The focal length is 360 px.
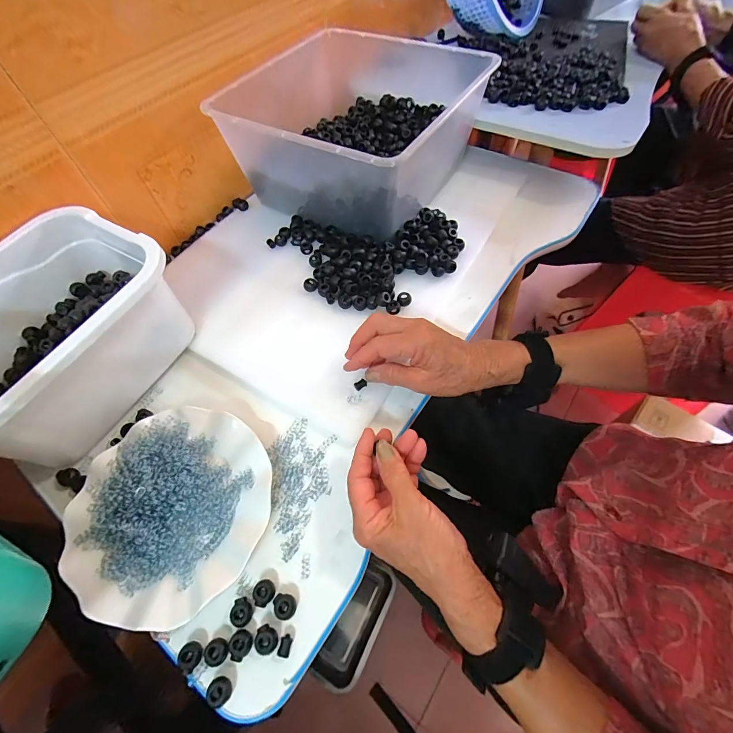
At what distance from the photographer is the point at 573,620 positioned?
329 mm

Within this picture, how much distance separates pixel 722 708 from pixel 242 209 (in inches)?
27.65

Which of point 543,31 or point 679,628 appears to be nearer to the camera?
point 679,628

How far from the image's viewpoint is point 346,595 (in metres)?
0.303

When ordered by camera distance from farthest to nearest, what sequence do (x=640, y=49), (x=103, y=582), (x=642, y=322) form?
1. (x=640, y=49)
2. (x=642, y=322)
3. (x=103, y=582)

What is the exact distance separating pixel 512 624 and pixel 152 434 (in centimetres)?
35.9

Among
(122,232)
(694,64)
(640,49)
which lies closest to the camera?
(122,232)

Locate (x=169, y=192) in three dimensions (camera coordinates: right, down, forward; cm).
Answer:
(-27.7, -24.5, 50.6)

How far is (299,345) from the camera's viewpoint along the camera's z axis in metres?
0.442

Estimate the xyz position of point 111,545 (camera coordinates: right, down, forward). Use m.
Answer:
(-0.224, 0.157, 0.315)

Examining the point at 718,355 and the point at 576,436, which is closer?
the point at 718,355

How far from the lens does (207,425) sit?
0.373m

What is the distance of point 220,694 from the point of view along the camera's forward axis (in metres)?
0.266

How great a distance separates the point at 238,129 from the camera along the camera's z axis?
0.448 m

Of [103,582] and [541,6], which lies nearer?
[103,582]

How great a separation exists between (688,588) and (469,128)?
63.3 cm

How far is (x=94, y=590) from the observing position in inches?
11.84

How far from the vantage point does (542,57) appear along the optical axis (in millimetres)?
665

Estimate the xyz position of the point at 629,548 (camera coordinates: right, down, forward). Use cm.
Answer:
(22.9, 15.8, 31.2)

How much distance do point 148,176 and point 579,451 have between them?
0.650 metres

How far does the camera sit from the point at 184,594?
29.6 cm

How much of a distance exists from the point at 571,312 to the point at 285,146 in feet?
3.802

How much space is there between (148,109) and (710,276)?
0.911 metres
